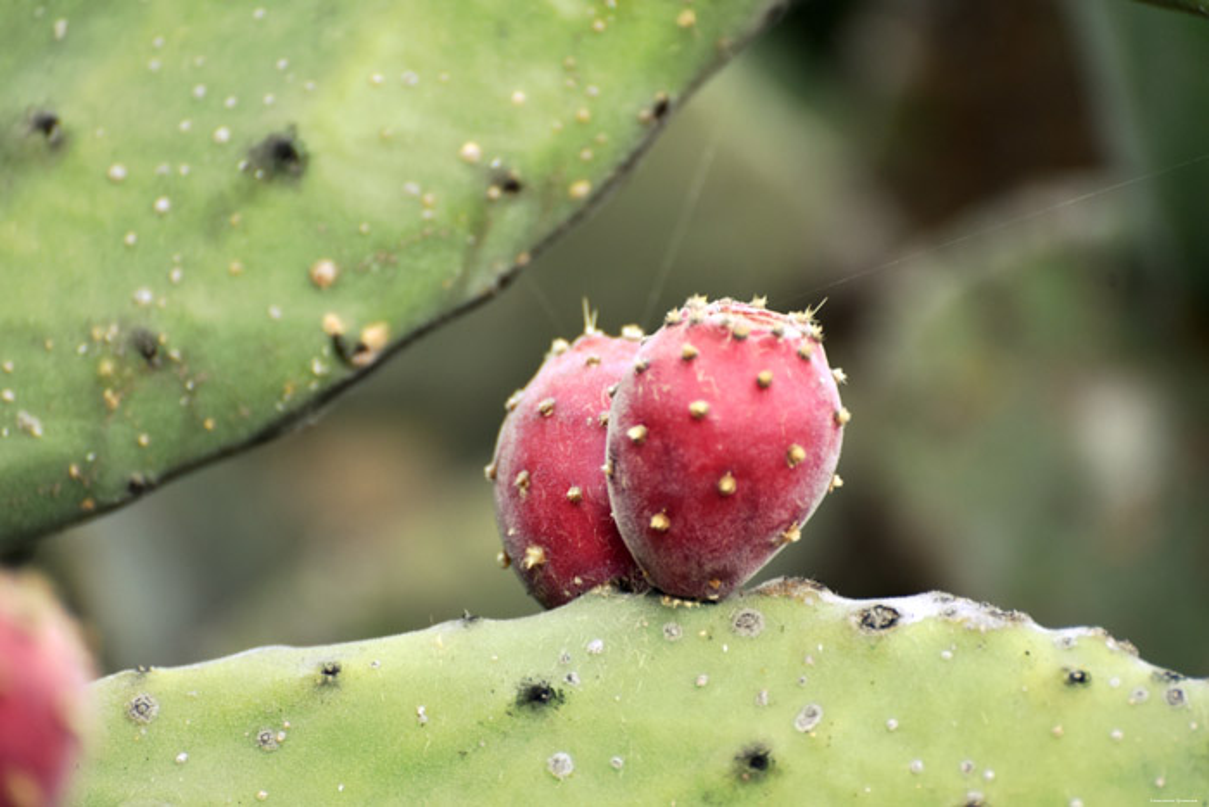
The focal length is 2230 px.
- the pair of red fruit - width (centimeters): 8.0
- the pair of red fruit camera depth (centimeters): 47.2
